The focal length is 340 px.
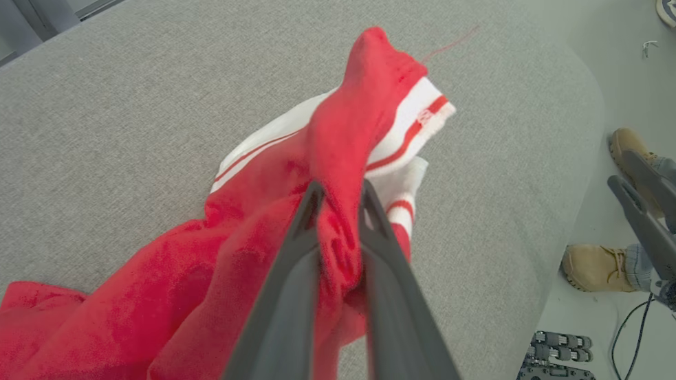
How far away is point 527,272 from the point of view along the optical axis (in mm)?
349

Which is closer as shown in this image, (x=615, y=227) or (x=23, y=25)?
(x=23, y=25)

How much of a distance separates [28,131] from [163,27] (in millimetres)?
133

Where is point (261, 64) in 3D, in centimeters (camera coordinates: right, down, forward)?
(-6.8, -11.1, 29.0)

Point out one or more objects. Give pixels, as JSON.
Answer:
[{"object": "garment", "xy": [234, 255]}]

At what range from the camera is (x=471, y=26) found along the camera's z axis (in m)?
0.407

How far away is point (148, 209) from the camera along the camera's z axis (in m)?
0.229

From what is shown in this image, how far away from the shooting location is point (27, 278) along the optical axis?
19.8 cm

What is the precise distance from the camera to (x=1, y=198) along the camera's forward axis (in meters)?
0.206

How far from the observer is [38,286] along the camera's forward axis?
198mm

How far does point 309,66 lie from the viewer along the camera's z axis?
305 millimetres

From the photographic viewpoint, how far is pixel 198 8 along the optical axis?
0.294m

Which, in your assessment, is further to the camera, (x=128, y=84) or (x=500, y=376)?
(x=500, y=376)

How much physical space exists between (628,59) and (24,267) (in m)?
1.623

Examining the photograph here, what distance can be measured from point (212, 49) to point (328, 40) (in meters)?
0.110

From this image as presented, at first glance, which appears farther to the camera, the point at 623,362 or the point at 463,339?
the point at 623,362

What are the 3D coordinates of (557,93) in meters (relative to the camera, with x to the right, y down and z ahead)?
(0.290, -0.128, 0.437)

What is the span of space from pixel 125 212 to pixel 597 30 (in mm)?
1496
